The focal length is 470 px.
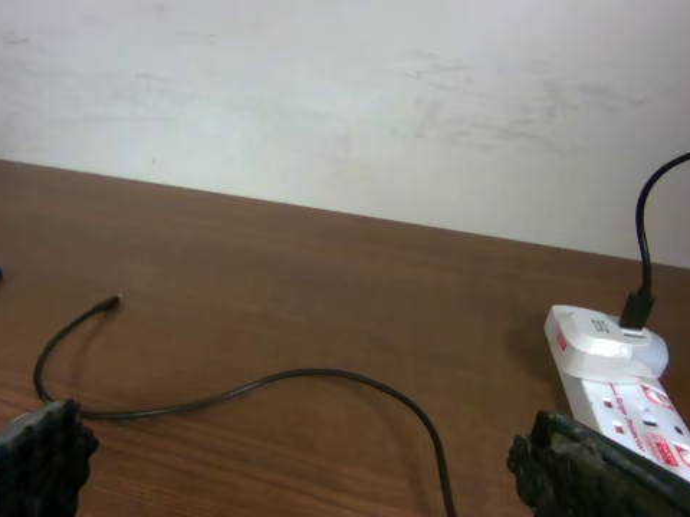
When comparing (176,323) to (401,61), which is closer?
(176,323)

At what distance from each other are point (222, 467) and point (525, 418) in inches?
8.50

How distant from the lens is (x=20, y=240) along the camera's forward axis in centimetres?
47.5

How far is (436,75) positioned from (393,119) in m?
0.07

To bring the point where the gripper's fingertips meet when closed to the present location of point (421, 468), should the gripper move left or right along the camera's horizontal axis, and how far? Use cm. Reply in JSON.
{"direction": "right", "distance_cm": 5.5}

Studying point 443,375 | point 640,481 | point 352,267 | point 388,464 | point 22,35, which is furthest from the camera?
point 22,35

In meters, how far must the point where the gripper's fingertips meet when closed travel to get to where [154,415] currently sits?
0.25

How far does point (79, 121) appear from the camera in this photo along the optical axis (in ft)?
2.04

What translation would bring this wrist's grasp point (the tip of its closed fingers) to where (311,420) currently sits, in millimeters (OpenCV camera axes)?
(-16, 76, 223)

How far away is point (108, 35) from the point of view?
0.56 meters

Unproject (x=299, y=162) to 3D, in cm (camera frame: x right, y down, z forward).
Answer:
(-6.0, -12.6, 61.1)

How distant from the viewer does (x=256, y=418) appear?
0.31m

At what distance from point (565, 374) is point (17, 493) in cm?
37.1

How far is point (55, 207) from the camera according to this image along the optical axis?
0.55 m

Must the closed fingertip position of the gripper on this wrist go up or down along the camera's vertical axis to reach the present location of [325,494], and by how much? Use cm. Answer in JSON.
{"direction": "down", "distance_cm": 10.3}

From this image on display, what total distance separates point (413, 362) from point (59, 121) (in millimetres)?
587

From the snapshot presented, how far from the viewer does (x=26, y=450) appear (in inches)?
2.84

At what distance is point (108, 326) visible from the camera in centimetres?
37.3

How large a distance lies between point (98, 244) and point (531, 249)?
20.23 inches

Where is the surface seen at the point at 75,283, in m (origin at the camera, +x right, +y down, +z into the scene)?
(-0.254, 0.024, 0.420)

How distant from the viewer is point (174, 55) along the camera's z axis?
0.56 meters

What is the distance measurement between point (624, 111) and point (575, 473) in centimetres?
56.4

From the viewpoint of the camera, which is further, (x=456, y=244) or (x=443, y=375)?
(x=456, y=244)

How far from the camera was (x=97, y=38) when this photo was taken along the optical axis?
1.855 ft

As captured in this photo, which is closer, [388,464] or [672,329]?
[388,464]

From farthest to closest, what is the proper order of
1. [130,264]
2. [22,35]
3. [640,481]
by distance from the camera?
[22,35] → [130,264] → [640,481]

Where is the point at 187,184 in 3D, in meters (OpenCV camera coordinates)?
(-0.223, -0.105, 0.646)
